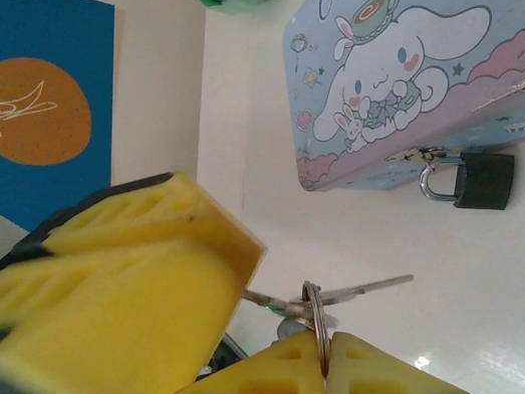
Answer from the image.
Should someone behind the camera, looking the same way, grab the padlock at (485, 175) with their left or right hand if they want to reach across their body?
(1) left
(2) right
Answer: 1
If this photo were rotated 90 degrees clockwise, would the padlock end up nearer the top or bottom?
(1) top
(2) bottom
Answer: 2
